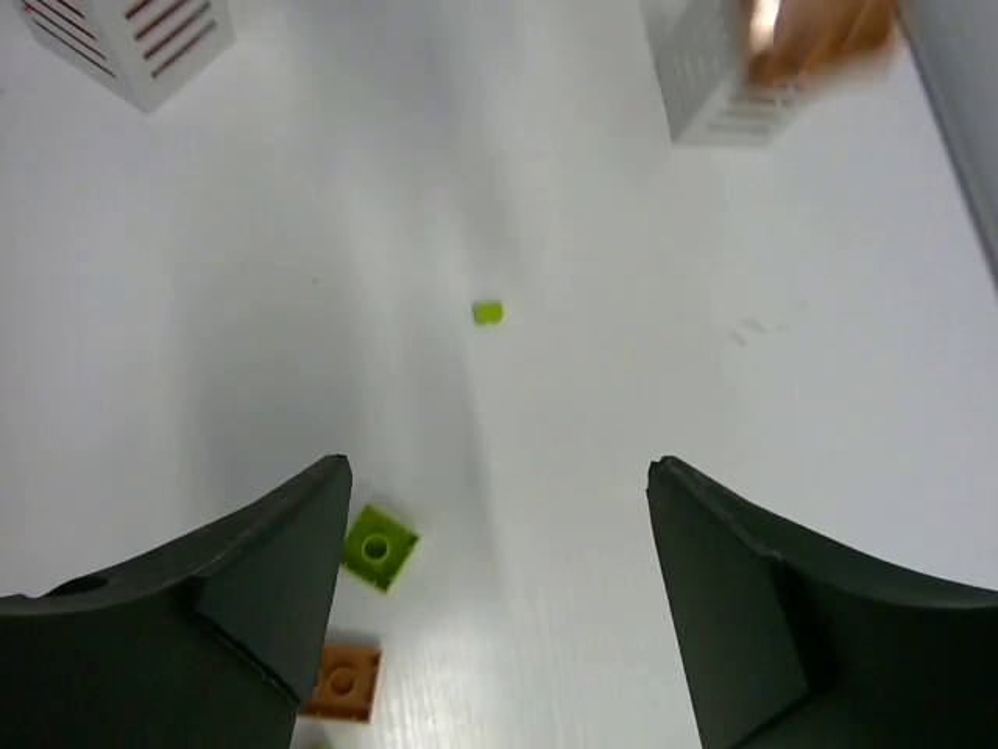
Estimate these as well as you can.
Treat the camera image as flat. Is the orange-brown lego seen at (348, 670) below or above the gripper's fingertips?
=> The orange-brown lego seen at (348, 670) appears below the gripper's fingertips in the camera image.
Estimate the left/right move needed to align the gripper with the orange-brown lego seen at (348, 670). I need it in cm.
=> Something like 7.3 centimetres left.
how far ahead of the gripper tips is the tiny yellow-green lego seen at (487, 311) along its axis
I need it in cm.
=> 18.1 centimetres forward.
